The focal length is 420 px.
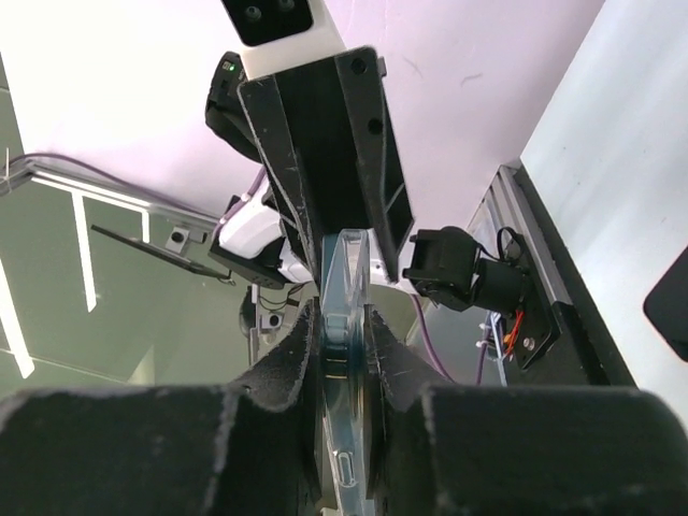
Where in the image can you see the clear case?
(345,269)

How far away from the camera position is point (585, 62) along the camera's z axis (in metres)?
0.55

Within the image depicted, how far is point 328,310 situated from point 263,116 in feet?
0.45

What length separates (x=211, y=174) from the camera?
2.755ft

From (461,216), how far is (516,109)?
0.22 m

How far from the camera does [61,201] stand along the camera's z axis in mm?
1124

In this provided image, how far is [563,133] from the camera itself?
1.832 ft

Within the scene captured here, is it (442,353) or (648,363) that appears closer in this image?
(648,363)

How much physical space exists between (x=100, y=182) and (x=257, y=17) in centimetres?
81.1

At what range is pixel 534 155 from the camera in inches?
24.89

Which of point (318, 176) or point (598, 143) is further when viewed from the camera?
point (598, 143)

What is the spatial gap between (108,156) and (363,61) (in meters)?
0.81

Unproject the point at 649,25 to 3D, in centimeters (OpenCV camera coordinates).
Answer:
(31.8, -24.9, 44.0)

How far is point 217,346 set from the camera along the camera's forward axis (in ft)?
4.88

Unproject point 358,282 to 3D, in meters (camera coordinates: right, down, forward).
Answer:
(0.003, 0.007, 0.132)

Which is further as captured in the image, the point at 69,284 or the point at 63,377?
the point at 63,377

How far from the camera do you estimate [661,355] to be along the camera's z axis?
0.31 m

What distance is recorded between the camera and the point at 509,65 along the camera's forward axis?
656mm
